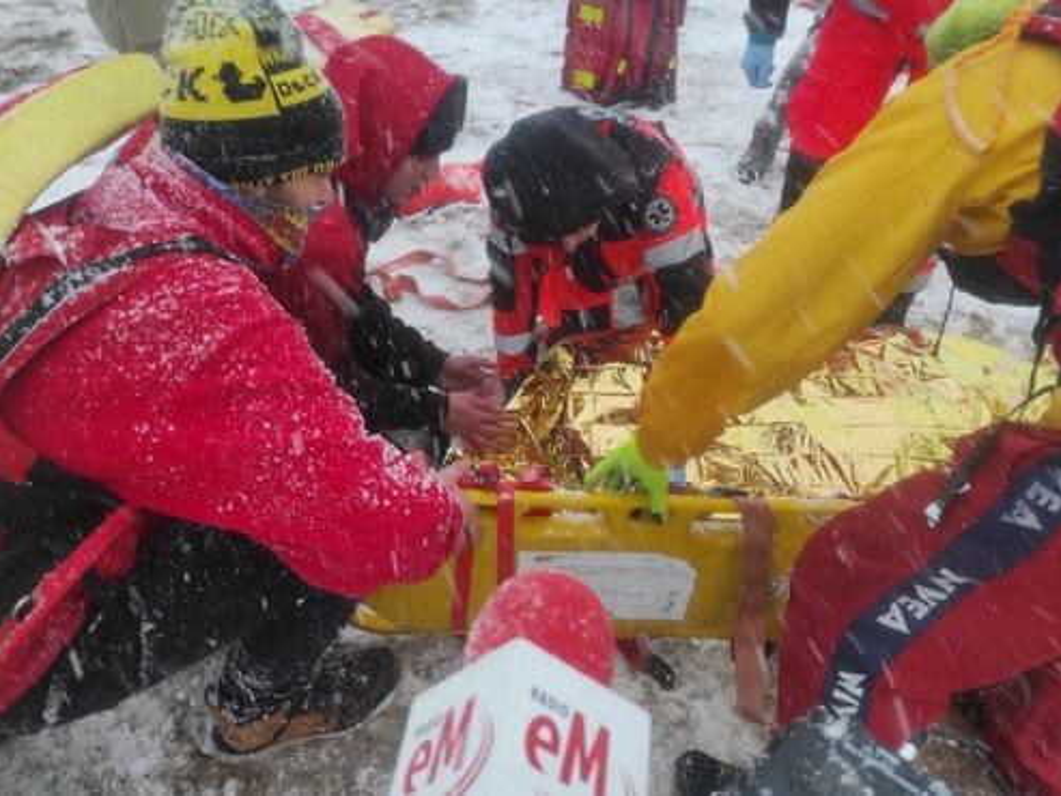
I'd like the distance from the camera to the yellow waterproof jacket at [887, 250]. Estimated at 143.5 centimetres.
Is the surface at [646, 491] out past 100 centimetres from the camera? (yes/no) Yes.
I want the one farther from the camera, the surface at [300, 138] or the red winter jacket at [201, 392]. The surface at [300, 138] lies farther out.
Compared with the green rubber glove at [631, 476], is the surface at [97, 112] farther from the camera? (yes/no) No.
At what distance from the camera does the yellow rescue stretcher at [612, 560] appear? The depth is 197.4 centimetres.
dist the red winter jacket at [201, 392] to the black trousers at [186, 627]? Roughly 47.2 centimetres in a straight line.
